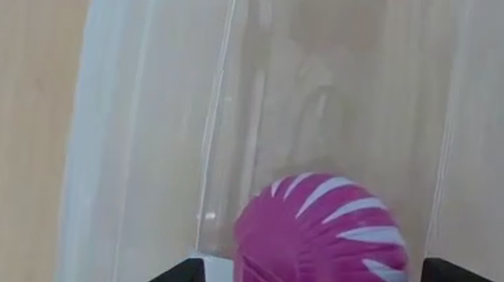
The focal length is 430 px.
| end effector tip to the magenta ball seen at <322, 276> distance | 0.6 centimetres. |
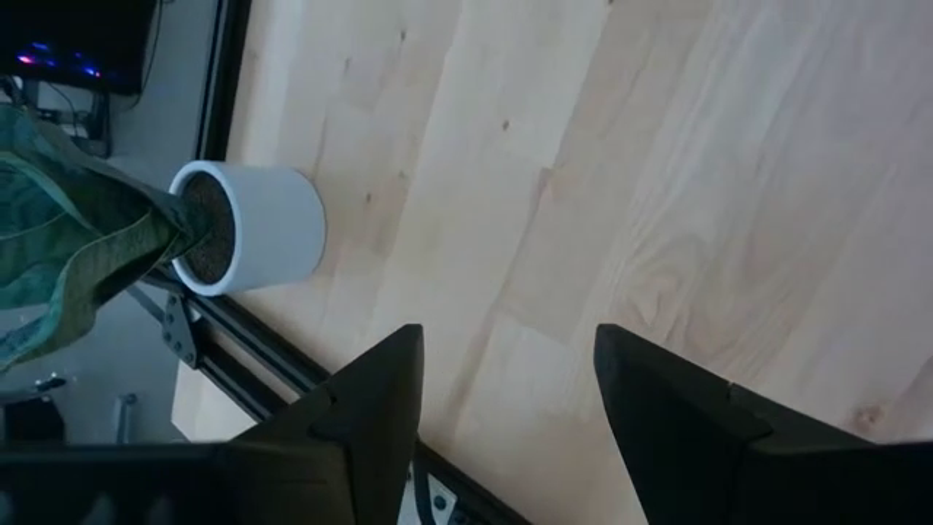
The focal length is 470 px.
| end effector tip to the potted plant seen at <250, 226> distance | 26.3 centimetres. |
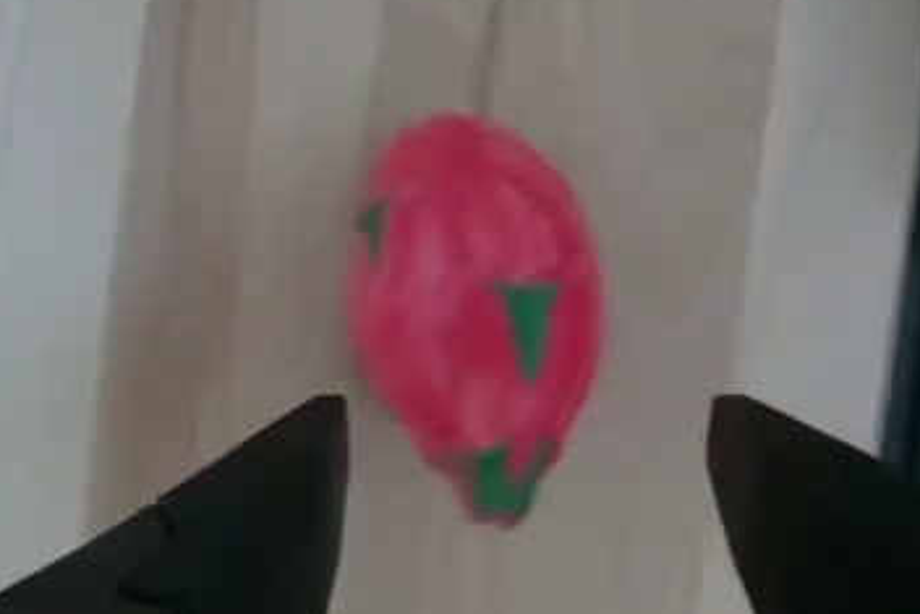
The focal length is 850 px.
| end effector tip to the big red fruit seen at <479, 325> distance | 3.5 centimetres. |
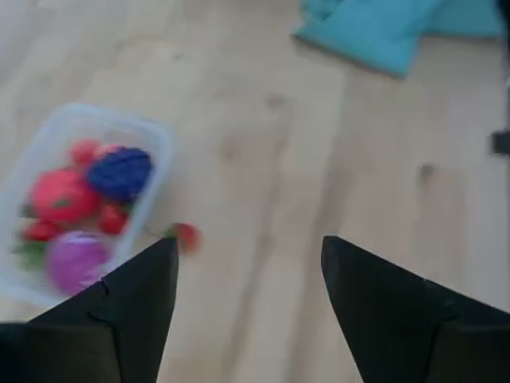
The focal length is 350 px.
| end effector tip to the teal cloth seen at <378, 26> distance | 39.3 centimetres. |
